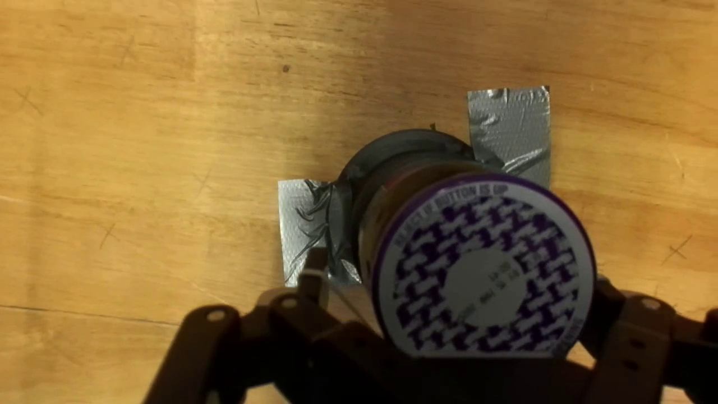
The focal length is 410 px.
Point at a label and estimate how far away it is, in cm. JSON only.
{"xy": [484, 274], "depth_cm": 12.1}
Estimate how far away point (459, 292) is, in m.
0.122
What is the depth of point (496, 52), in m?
0.244
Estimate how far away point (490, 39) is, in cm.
24.3
